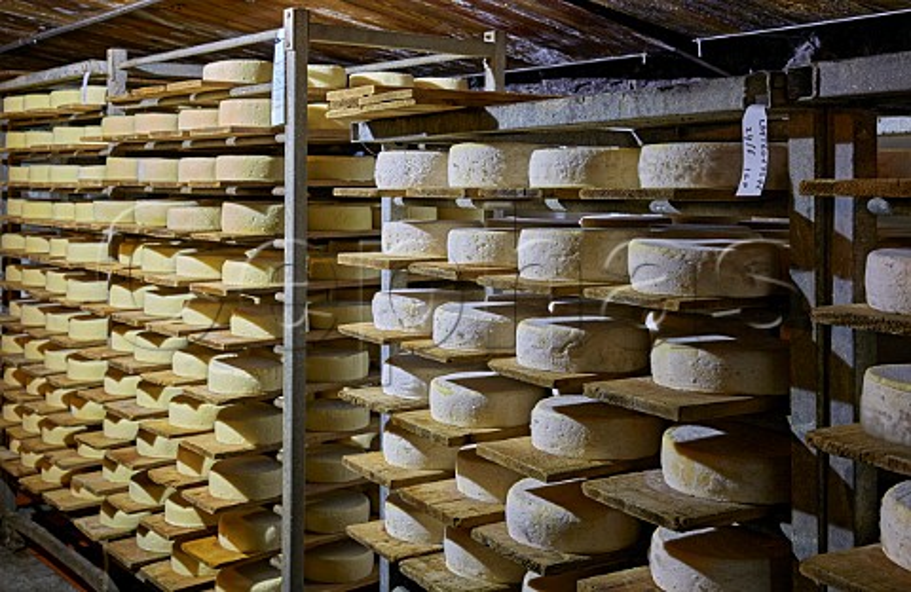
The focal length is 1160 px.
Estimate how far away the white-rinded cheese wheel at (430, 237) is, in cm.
359.8
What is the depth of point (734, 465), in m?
2.66
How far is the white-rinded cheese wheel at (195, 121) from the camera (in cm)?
446.9
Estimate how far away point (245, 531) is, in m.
4.44
